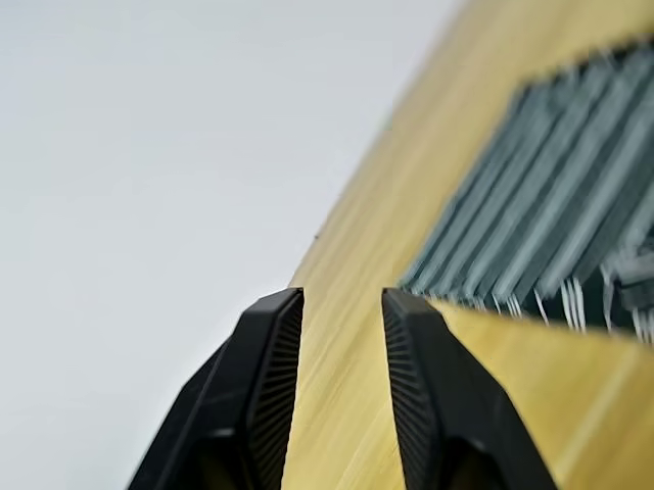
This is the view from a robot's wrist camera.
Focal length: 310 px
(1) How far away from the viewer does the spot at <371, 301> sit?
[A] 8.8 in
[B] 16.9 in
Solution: [B]
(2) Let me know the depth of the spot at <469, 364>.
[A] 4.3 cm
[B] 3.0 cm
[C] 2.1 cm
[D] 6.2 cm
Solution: [D]
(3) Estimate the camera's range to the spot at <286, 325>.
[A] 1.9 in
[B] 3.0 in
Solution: [B]
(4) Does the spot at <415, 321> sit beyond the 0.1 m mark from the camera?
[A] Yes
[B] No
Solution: [B]
